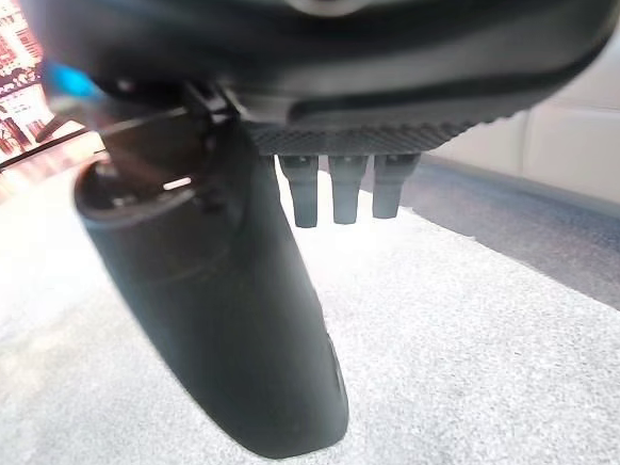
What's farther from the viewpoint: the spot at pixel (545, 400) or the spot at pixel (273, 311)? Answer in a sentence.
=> The spot at pixel (545, 400), it's more distant.
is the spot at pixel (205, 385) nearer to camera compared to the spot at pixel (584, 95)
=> Yes.
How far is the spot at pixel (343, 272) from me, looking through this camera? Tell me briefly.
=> About 27 inches.
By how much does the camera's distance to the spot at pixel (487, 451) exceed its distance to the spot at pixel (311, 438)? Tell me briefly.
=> Approximately 11 inches.
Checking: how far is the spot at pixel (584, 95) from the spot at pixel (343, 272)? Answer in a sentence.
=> My estimate is 18 inches.
